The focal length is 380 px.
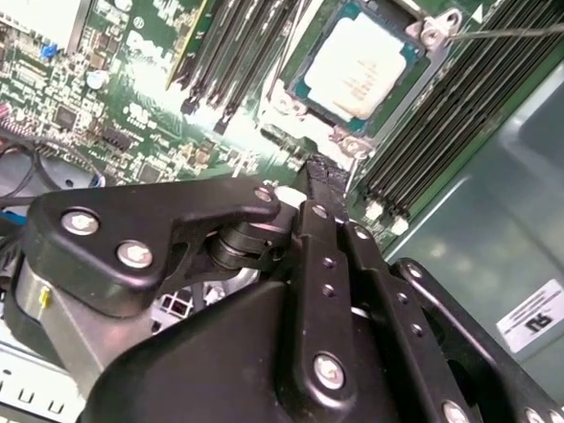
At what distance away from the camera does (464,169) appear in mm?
231

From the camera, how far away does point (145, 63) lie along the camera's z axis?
212 mm

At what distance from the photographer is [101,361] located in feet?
0.202

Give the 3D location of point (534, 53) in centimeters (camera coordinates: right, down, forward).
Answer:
(13.3, -8.3, 19.7)

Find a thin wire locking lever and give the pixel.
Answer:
(518, 32)

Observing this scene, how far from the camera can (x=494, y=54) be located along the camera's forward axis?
19.8cm

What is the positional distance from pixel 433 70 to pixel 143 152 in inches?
6.95

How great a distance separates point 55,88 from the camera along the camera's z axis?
22.2cm

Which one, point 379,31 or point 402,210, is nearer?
point 379,31

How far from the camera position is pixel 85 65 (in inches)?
8.44

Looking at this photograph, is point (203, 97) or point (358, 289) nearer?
point (358, 289)

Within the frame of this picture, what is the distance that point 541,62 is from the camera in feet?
0.653

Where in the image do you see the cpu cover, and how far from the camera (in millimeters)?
(432,29), 191 millimeters

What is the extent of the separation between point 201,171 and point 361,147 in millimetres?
100

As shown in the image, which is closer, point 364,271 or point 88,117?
point 364,271

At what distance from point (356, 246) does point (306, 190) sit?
1.45 inches

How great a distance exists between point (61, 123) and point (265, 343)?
8.73 inches

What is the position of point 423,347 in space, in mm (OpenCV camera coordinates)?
(30, 29, 79)

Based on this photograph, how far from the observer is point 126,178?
9.83 inches
